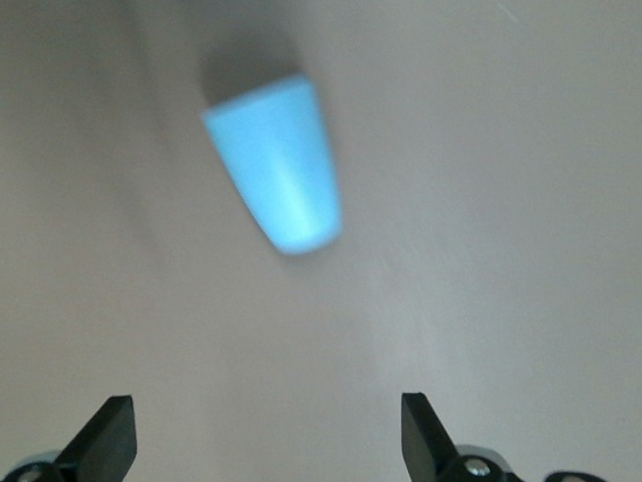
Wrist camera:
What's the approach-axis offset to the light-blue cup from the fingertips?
Approx. 13.1 cm.

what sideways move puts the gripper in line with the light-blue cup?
About 0.7 cm to the left, I think.

